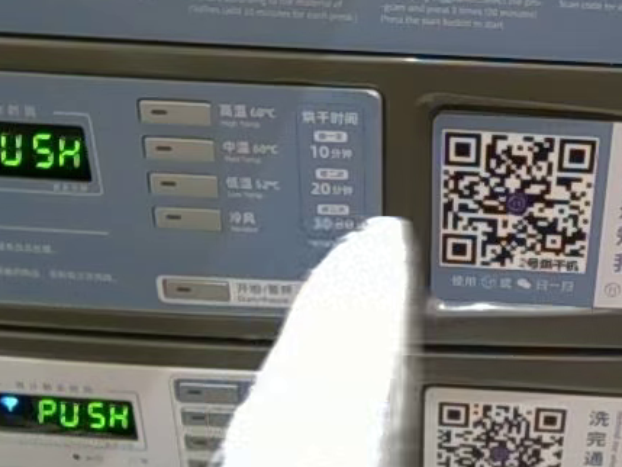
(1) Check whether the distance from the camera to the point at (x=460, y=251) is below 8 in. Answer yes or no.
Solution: no
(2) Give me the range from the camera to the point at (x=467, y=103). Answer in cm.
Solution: Estimated at 35.5 cm.
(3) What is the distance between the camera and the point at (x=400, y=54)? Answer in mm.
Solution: Depth: 351 mm.
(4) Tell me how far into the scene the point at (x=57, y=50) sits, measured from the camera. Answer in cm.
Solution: I'd say 37.1 cm.
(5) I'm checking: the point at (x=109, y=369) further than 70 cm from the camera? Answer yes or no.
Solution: no
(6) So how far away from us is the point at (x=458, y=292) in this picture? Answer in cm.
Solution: Somewhere near 39.8 cm.
